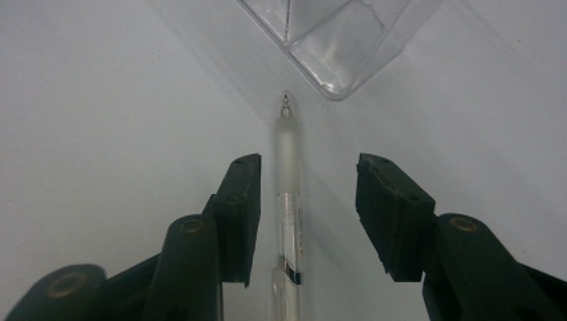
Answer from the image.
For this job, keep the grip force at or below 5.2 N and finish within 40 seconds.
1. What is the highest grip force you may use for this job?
5.2 N
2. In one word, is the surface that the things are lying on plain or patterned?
Plain
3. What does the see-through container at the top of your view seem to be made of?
It seems to be made of clear plastic.
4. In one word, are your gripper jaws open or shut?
Open
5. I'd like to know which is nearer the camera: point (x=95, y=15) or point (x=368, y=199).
point (x=368, y=199)
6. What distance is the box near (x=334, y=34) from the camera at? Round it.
6 in
